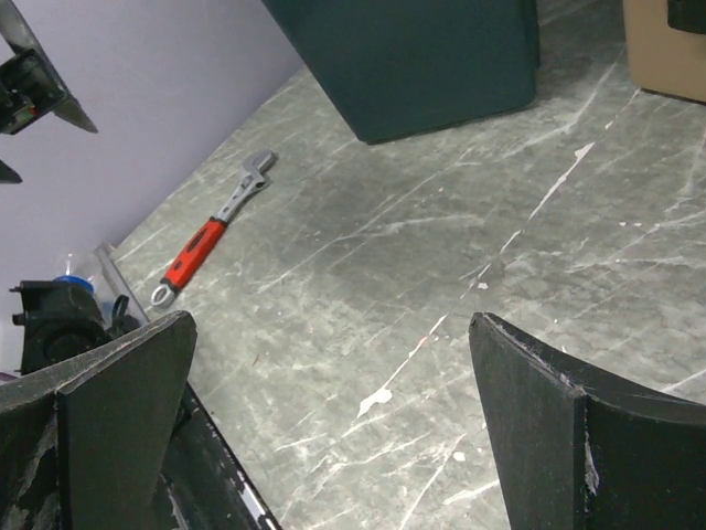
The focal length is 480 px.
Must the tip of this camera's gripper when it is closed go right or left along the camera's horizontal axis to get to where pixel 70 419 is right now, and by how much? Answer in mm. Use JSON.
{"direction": "left", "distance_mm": 44}

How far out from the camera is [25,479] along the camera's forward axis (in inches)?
2.89

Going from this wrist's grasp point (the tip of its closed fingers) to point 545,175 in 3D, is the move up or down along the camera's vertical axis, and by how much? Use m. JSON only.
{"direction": "up", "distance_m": 0.102}

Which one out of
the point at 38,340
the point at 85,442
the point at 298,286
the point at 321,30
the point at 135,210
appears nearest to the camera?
the point at 85,442

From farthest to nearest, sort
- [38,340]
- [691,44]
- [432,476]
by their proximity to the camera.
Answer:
[38,340] → [691,44] → [432,476]

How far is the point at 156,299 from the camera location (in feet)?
1.949

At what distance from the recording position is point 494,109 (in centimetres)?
50.5

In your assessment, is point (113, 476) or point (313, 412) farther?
point (313, 412)

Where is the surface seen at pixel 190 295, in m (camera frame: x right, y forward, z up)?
(-0.198, 0.580, -0.037)

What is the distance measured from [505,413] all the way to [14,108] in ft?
1.396

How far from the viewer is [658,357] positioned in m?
0.323

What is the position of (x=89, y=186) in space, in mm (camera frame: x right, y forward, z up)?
(-381, 686, 114)

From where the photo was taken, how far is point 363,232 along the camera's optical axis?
0.509 m

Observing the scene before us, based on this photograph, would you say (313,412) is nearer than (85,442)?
No

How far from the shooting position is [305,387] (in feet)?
1.423

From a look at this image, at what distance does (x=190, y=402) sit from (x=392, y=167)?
0.332 meters

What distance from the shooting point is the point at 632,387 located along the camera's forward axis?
8.6 centimetres

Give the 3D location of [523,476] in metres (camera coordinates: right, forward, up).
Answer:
(0.037, 0.105, -0.046)

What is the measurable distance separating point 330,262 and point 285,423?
169 millimetres

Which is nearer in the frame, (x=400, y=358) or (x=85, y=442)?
(x=85, y=442)

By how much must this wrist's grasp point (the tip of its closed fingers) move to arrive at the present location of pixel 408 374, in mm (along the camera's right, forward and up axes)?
(52, 247, -73)

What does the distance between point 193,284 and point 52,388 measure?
0.522 meters

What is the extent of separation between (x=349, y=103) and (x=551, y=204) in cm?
24.2

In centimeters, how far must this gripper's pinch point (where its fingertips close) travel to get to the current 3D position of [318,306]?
33.2

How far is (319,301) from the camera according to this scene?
0.483 metres

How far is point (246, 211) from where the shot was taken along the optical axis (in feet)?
2.041

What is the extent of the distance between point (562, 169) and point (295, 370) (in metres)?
0.311
